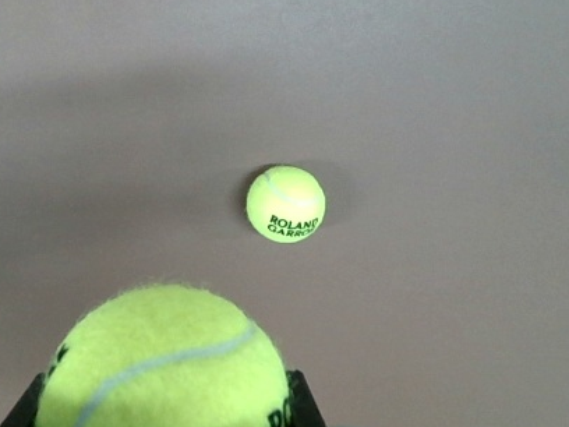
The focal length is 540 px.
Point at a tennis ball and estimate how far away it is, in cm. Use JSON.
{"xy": [163, 417], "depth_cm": 11.6}
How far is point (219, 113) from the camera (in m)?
0.486
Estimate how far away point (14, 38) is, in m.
0.472
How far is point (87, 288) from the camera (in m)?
0.538
